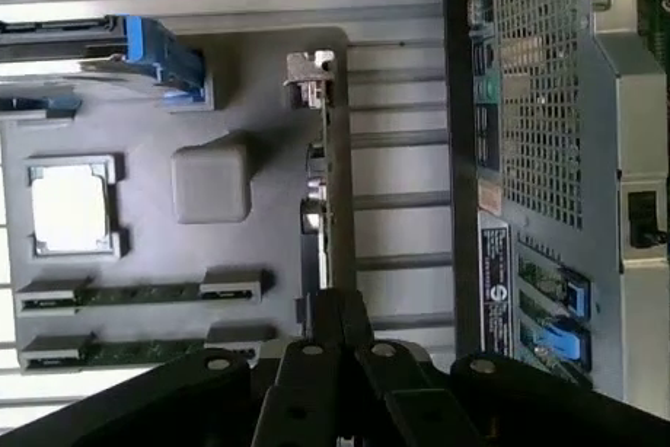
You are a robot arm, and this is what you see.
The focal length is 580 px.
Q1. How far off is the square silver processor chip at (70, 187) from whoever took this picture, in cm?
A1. That's 34.3 cm.

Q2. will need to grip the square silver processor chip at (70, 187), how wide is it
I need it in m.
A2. My estimate is 0.047 m.

